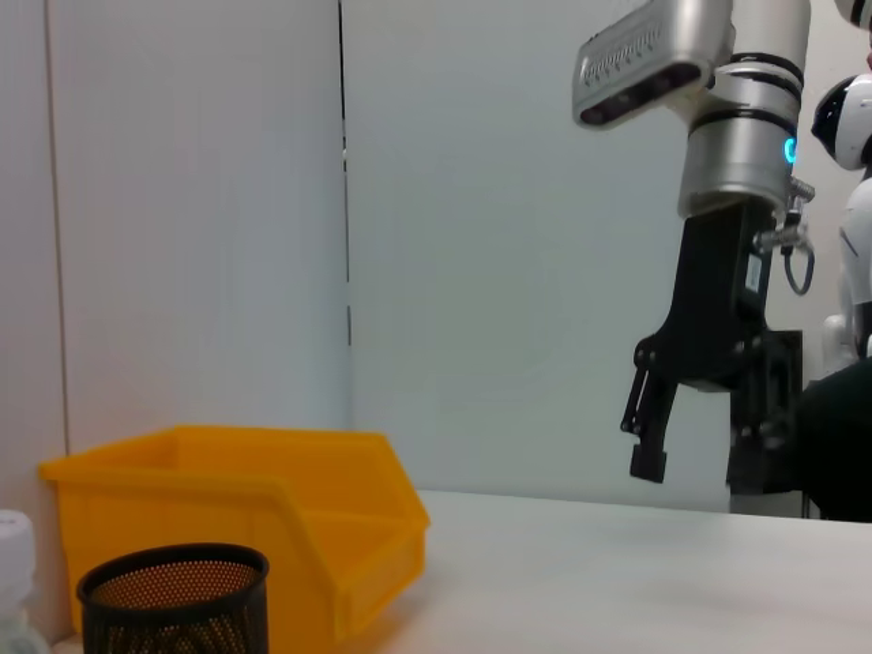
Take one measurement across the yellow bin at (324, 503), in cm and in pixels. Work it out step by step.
Real size ≈ 23.6 cm
Edge pixels: (61, 530), (424, 549)
Apparent size = √((424 - 61)² + (549 - 530)²) = 363 px
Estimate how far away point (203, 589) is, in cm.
41.0
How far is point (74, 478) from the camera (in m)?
0.529
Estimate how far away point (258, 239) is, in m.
0.760
